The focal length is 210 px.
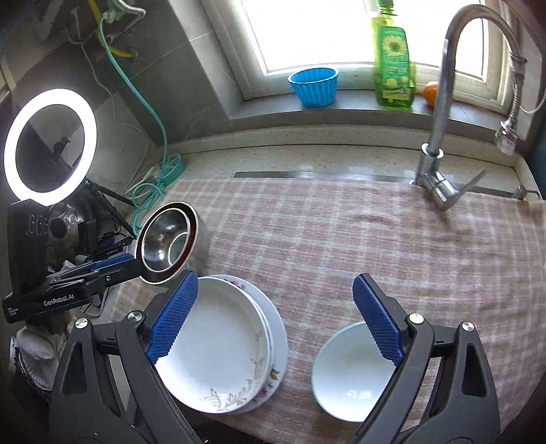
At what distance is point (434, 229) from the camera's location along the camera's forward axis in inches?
9.78

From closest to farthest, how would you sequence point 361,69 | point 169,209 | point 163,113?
1. point 169,209
2. point 361,69
3. point 163,113

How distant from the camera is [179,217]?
32.4cm

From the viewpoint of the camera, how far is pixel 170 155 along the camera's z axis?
0.653 m

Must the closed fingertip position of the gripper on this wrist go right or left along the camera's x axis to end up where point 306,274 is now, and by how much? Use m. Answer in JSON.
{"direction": "right", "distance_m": 0.043}

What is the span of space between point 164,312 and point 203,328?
22.3cm

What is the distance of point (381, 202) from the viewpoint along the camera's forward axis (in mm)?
305

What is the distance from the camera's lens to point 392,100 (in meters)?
0.336

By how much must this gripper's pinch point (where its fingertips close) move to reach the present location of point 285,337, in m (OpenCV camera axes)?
(0.012, 0.105, 0.087)

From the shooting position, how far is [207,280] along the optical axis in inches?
10.01

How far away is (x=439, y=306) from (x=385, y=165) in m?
0.292

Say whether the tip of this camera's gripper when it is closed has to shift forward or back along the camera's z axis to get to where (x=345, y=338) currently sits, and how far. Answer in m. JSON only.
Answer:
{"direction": "forward", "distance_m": 0.049}

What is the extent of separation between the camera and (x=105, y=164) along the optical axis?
48.8 centimetres

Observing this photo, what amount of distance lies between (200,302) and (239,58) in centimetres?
56.7

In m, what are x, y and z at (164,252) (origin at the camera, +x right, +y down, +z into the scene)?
(-0.191, 0.063, 0.330)

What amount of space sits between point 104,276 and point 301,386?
24.8cm

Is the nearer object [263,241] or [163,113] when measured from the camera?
[263,241]

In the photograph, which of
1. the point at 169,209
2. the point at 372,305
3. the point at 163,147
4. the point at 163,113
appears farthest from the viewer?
the point at 163,147

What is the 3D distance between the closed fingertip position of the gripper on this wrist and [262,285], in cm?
17.1

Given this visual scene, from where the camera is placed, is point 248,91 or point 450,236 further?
point 248,91

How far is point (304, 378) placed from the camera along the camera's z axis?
0.654 feet

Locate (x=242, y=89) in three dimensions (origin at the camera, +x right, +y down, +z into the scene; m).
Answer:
(-0.089, -0.362, 0.520)

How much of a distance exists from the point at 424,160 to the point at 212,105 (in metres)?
0.484

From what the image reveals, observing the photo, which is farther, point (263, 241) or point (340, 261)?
point (263, 241)

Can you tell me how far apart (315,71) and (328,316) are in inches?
20.01

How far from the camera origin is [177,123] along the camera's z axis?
545 millimetres

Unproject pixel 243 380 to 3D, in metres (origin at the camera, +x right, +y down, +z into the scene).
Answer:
(-0.036, 0.193, 0.190)
